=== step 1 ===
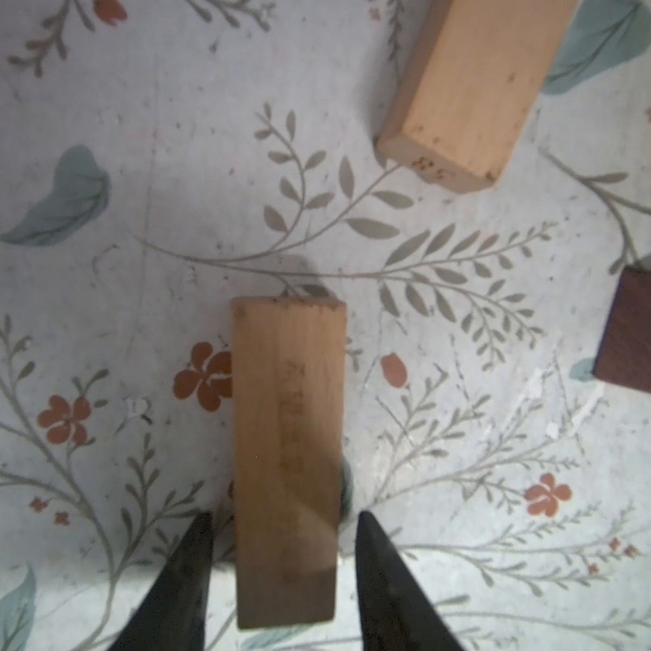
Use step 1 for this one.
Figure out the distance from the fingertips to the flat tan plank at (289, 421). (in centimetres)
3.4 centimetres from the fingertips.
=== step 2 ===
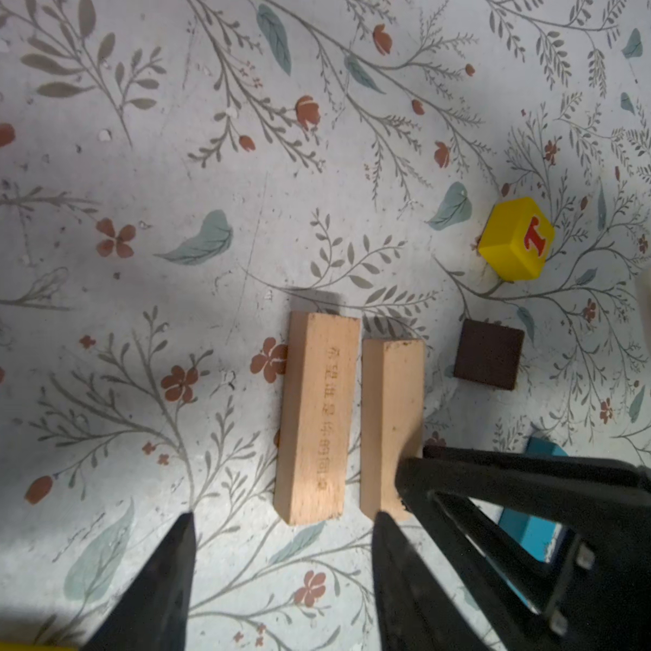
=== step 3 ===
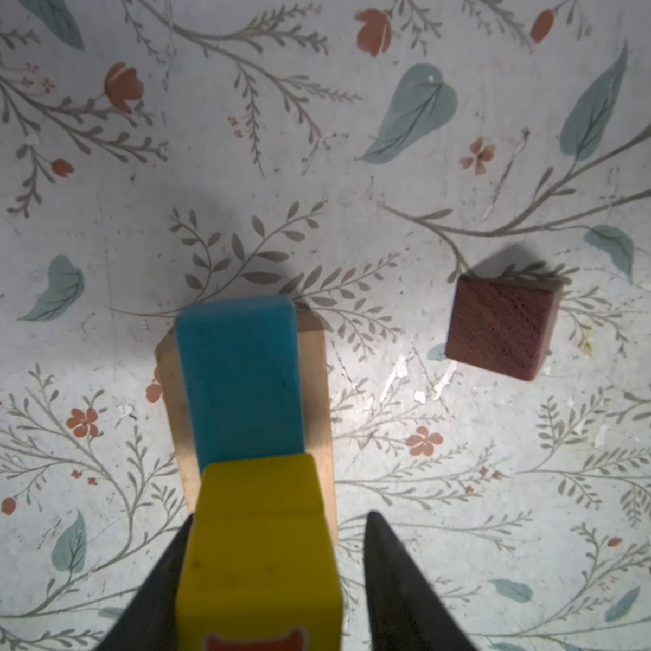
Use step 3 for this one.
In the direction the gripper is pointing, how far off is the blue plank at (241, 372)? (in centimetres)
It's 1.6 centimetres.
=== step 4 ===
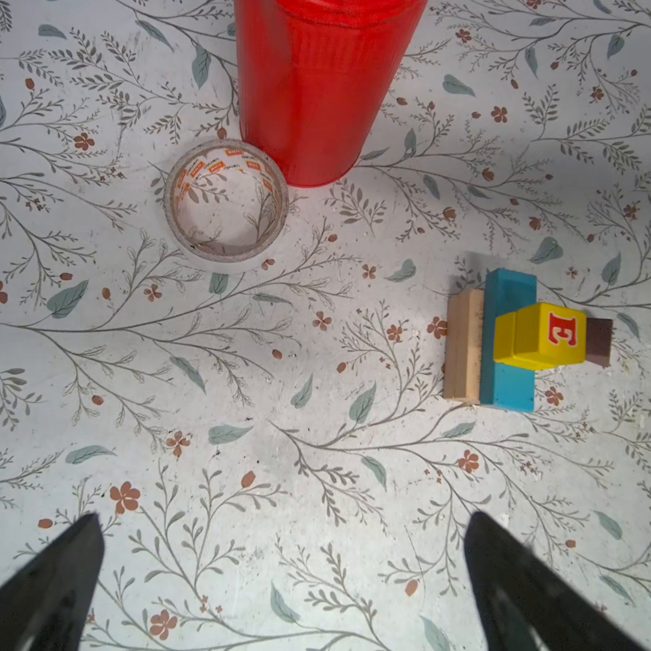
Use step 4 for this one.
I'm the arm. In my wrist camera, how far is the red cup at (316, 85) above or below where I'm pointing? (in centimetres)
About 10.9 centimetres up.
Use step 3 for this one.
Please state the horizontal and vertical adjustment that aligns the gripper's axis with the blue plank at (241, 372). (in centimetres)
Approximately 0.9 centimetres left and 3.7 centimetres up.
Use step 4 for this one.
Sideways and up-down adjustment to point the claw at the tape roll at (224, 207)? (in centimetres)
It needs 4.2 centimetres left and 3.6 centimetres up.
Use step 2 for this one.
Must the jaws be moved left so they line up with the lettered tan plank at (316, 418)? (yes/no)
no
